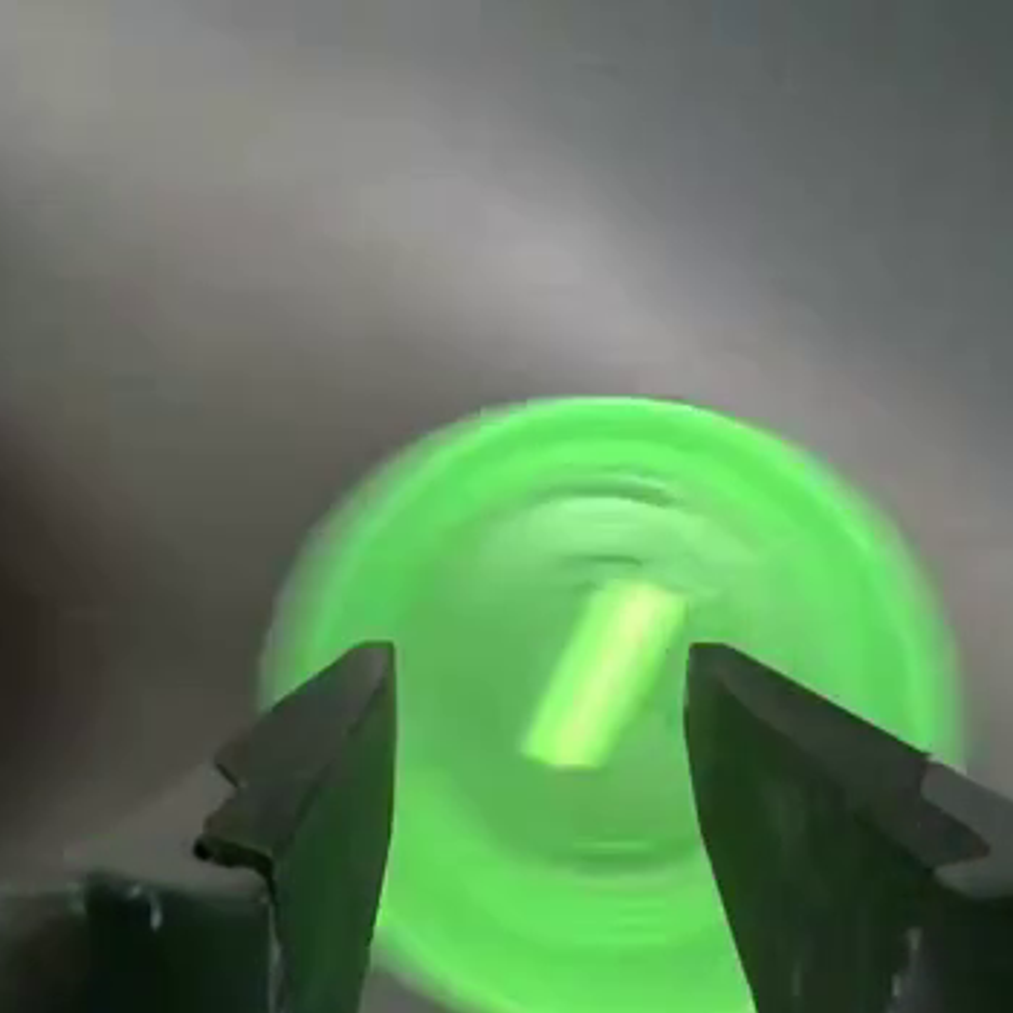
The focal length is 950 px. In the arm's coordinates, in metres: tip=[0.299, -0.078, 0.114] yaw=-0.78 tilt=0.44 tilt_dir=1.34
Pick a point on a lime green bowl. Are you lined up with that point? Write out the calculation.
Lime green bowl: at (591, 531)
Going straight down, the gripper lands at: (596, 618)
Error right in the picture ≈ -0.001 m
Error up in the picture ≈ 0.019 m
Picture right, in the arm's axes = (cos(yaw), sin(yaw)) = (cos(-0.78), sin(-0.78)) = (0.711, -0.703)
Picture up, in the arm's axes = (-sin(yaw), cos(yaw)) = (0.703, 0.711)
Move = error right * picture right + error up * picture up = -0.001 * (0.711, -0.703) + 0.019 * (0.703, 0.711) = (0.013, 0.014) m
Target = tip + move = (0.299, -0.078) + (0.013, 0.014) = (0.312, -0.064) m
Distance to move = sqrt(0.013^2 + 0.014^2) = 0.019 m
Lined up (within 0.02 m)? 0.019 < 0.02, so yes
